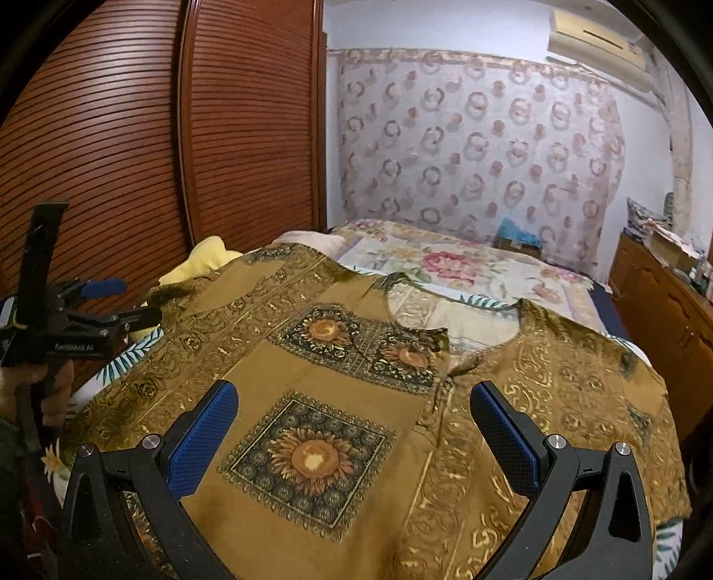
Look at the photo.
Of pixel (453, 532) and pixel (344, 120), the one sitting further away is pixel (344, 120).
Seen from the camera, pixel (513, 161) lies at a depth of one hundred forty-seven centimetres.
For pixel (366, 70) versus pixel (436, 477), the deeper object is pixel (366, 70).
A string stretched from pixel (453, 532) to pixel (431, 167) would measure one hundred ninety centimetres.
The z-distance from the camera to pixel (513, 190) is one hundred fifty-four centimetres.
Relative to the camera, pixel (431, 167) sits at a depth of one hundred seventy centimetres.
